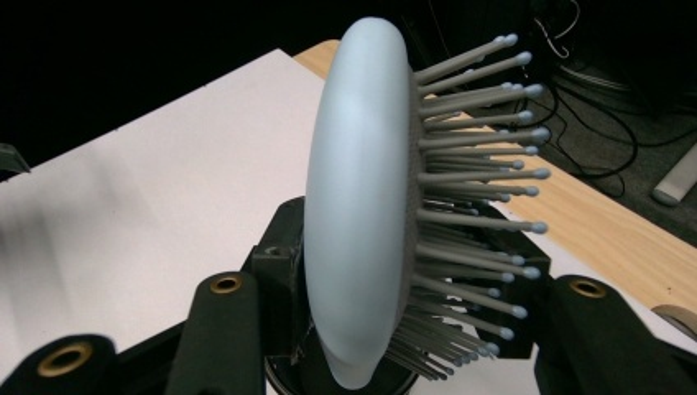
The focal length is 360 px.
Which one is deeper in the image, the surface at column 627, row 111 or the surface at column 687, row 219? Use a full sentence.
When the surface at column 687, row 219 and the surface at column 627, row 111 are compared by camera distance, the farther is the surface at column 627, row 111.
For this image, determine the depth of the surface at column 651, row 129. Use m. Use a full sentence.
In camera coordinates, the surface at column 651, row 129 has a depth of 1.272m.
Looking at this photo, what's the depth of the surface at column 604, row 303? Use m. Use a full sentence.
Relative to the camera, the surface at column 604, row 303 sits at a depth of 0.065m.
